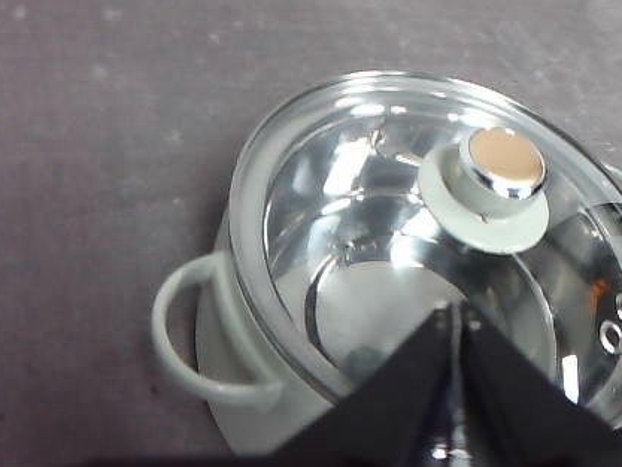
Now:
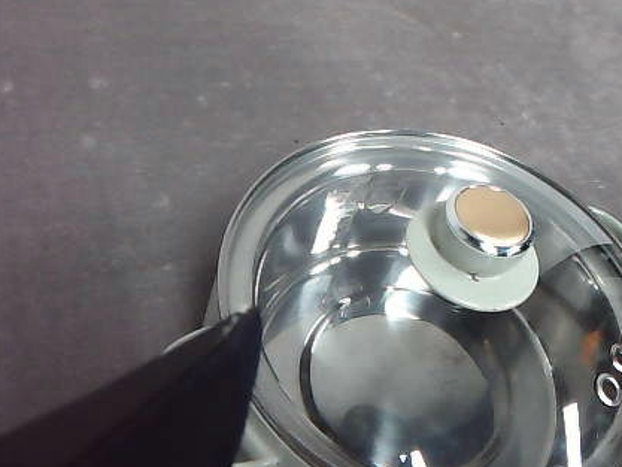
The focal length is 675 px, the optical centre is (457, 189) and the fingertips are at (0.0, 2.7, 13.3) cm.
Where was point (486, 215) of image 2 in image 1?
[499, 157]
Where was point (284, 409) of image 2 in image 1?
[292, 336]
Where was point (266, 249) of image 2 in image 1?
[277, 182]
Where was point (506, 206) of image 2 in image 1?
[520, 149]
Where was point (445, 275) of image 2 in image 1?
[455, 215]
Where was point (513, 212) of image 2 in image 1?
[527, 155]
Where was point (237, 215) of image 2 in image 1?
[249, 147]
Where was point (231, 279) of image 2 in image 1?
[242, 209]
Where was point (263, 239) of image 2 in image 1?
[275, 170]
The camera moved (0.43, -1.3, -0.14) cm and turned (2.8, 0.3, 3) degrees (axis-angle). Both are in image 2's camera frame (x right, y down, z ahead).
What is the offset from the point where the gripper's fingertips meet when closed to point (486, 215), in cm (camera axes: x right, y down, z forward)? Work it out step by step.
In image 1: (499, 157)
Lens distortion: small
Without the rotation = (499, 157) rotated by (-2.8, -0.3, -3) degrees = (495, 188)
Shift in y = 188 - 215 = -27 px
Pixels from centre = 188 - 189 = -1 px
Depth = (focal length * move down - pixels from centre * move ahead) / shift = (675 * (-1.3) - (-1) * (-0.14)) / (-27) = (-877.5 - 0.14) / (-27) = -877.64 / (-27) = 32.5 cm
Right of the camera = (x - centre x) * depth / focal length = (486 - 457) * 32.5 / 675 = 1.4 cm
Down from the camera = (y - centre y) * depth / focal length = (215 - 189) * 32.5 / 675 = 1.3 cm
From the fingertips = (right, down, depth) - fingertips = (1.4, 1.3, 32.5) - (0.0, 2.7, 13.3) = (1.4, -1.4, 19.2) cm
If I closed now, would that point be between the fingertips? no
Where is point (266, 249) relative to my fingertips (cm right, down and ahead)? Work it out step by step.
In image 1: (277, 182)
Lens distortion: small
Without the rotation = (277, 182) rotated by (-2.8, -0.3, -3) degrees = (274, 225)
Shift in y = 225 - 249 = -24 px
Pixels from centre = 225 - 189 = 36 px
Depth = (focal length * move down - pixels from centre * move ahead) / shift = (675 * (-1.3) - 36 * (-0.14)) / (-24) = (-877.5 - (-5.04)) / (-24) = -872.46 / (-24) = 36.4 cm
Right of the camera = (x - centre x) * depth / focal length = (266 - 457) * 36.4 / 675 = -10.3 cm
Down from the camera = (y - centre y) * depth / focal length = (249 - 189) * 36.4 / 675 = 3.2 cm
From the fingertips = (right, down, depth) - fingertips = (-10.3, 3.2, 36.4) - (0.0, 2.7, 13.3) = (-10.3, 0.5, 23.1) cm
If I closed now, would that point be between the fingertips? no
